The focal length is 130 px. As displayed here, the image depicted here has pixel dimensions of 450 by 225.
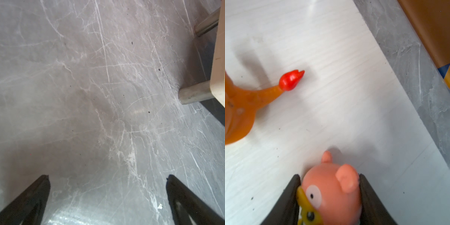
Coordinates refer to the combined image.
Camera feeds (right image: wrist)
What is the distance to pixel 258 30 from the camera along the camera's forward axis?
0.10 metres

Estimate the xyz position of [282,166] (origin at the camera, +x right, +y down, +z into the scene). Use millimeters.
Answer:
(-44, 40, 99)

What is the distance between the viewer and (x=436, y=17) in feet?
0.86

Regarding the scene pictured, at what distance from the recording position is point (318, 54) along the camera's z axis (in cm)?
12.2

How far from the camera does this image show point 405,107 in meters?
0.15

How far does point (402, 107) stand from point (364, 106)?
4.8cm

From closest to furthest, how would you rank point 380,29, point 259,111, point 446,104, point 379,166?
point 259,111
point 379,166
point 380,29
point 446,104

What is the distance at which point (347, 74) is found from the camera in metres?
0.13

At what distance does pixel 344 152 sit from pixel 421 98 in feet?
0.69

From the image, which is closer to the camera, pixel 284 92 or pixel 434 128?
pixel 284 92

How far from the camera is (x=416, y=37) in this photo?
0.27 metres

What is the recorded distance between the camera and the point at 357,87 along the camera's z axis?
13.1 centimetres

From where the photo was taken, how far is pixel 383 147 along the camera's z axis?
132 mm

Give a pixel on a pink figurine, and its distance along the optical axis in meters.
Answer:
(334, 187), 0.073 meters

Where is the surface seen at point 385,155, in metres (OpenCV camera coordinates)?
(0.047, 0.040, 0.132)

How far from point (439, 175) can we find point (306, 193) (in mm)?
155

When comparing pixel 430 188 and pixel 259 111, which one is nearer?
pixel 259 111

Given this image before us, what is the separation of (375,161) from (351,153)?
2.5 cm
